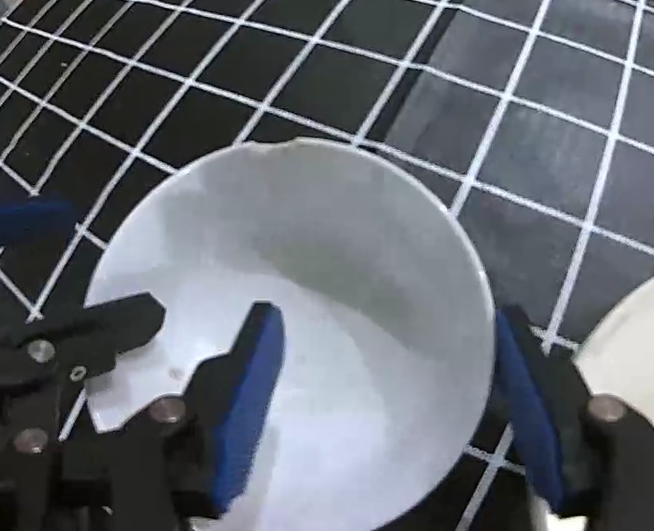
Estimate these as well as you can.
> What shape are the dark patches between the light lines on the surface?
Roughly square
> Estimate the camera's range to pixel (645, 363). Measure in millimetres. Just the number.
115
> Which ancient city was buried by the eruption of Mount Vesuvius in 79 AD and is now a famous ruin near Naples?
The city was Pompeii.
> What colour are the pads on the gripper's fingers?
Dark blue
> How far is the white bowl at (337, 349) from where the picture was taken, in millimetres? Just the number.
158
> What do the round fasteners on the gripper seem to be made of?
Metal
